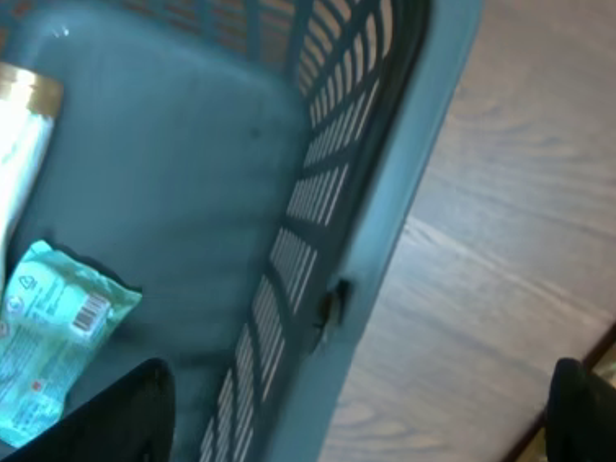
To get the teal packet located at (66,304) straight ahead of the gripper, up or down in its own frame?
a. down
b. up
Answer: a. down
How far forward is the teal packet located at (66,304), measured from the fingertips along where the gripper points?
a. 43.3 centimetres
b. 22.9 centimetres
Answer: b. 22.9 centimetres
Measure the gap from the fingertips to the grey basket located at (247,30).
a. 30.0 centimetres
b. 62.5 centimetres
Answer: a. 30.0 centimetres
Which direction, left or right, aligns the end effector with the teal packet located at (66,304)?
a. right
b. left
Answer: b. left
